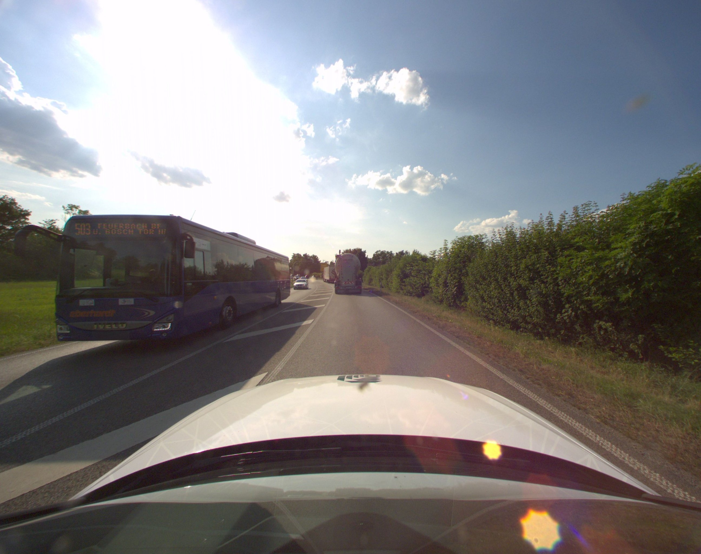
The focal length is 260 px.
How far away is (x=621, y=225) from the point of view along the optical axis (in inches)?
203

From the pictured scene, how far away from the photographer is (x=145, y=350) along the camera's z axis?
5.91m

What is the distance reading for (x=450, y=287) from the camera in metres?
13.3

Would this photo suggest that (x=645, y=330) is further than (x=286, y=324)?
No

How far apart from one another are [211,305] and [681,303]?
30.7 feet

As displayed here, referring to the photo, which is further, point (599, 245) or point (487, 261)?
point (487, 261)

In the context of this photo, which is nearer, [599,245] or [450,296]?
[599,245]

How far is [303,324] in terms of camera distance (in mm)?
8688

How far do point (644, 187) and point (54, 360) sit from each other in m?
12.8

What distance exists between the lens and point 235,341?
255 inches

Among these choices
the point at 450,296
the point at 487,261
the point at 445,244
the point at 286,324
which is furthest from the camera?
the point at 445,244

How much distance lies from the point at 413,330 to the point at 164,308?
6.40m

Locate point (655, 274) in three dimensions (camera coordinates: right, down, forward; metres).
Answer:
(5.23, -0.01, 4.58)

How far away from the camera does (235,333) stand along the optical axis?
287 inches

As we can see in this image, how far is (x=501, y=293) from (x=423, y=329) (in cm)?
275

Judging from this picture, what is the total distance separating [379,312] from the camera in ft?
37.2

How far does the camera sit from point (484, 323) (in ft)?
29.2

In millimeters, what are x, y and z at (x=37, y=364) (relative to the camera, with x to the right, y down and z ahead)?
(-5886, 1618, 4852)

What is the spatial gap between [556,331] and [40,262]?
2564 inches

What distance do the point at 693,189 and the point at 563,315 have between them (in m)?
2.95

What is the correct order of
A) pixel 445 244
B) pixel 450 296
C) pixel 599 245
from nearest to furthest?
pixel 599 245
pixel 450 296
pixel 445 244

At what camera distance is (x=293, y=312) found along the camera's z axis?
12.0m

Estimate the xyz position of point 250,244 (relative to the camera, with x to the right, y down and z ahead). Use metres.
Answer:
(-4.04, -1.18, 10.10)
